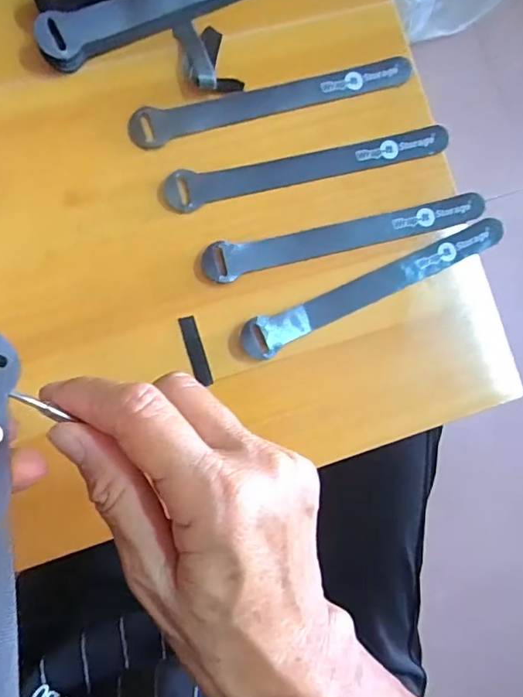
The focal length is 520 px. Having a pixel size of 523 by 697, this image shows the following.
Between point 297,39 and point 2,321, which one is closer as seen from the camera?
point 2,321

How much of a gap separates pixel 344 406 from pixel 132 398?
0.676ft

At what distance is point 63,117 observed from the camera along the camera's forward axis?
33.9 centimetres

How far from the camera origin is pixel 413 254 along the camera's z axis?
1.173ft

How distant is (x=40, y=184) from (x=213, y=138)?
117mm

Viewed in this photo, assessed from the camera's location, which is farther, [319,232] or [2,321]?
[319,232]

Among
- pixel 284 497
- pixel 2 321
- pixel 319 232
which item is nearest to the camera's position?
pixel 284 497

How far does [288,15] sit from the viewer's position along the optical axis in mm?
364

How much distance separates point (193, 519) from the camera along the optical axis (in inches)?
6.20

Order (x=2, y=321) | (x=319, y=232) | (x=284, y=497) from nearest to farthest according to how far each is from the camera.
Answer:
1. (x=284, y=497)
2. (x=2, y=321)
3. (x=319, y=232)

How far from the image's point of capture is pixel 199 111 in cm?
34.9

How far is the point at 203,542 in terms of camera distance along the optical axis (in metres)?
0.157

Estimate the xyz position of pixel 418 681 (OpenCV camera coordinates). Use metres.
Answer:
(0.125, 0.266, 0.412)

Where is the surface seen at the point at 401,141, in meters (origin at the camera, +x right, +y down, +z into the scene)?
(0.098, -0.145, 0.361)

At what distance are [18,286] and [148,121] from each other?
137 millimetres

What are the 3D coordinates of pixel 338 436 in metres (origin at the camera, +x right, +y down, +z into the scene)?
(0.051, 0.059, 0.344)

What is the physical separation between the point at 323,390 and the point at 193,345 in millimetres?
90

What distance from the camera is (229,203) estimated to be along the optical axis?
13.68 inches

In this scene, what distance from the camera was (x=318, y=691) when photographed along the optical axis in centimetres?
17.9

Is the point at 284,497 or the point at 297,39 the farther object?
the point at 297,39

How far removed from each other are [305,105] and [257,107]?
0.111ft

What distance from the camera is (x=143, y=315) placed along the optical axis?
335mm

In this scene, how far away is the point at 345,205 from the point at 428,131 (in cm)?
7.9
